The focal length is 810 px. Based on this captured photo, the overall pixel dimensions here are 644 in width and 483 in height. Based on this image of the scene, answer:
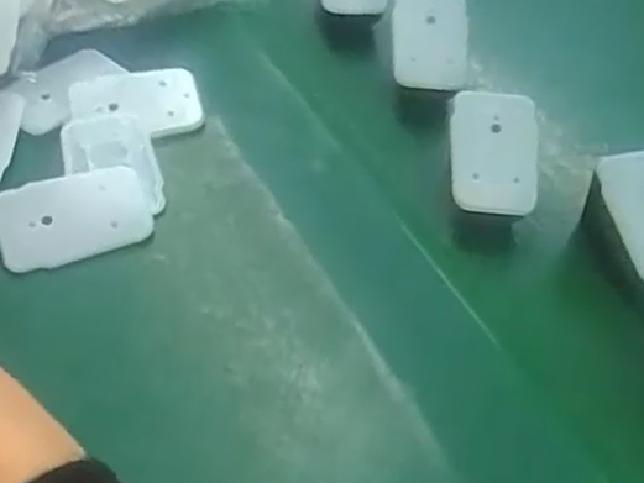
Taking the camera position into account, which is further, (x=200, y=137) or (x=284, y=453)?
(x=200, y=137)

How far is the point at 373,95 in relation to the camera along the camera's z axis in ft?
1.533

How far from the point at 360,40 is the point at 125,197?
184 millimetres

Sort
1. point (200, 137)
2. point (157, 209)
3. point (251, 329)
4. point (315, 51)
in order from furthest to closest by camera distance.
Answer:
point (315, 51), point (200, 137), point (157, 209), point (251, 329)

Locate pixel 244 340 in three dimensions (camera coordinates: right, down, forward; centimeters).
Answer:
(-3.4, 4.3, 35.4)

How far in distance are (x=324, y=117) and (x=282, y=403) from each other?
192mm

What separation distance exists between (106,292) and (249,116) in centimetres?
15.4

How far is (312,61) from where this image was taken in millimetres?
495

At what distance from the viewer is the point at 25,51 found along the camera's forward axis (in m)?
0.435

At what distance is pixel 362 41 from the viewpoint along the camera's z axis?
0.490 m

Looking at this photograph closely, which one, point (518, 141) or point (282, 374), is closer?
point (282, 374)

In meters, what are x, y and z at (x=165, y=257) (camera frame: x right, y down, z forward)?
(-0.074, 0.008, 0.384)

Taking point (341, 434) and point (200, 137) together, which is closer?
point (341, 434)

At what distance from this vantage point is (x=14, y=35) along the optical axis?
427 mm

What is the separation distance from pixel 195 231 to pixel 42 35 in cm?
15.4

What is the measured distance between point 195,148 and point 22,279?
0.113 m

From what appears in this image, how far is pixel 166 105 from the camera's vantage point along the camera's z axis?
1.439 ft

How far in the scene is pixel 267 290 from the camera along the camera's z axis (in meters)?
0.372

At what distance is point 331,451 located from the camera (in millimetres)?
321

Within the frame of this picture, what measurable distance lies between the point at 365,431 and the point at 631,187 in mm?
174

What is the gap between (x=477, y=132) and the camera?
0.406 meters

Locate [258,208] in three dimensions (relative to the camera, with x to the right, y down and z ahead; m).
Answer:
(-0.031, -0.017, 0.407)

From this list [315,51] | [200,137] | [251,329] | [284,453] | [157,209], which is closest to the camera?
[284,453]
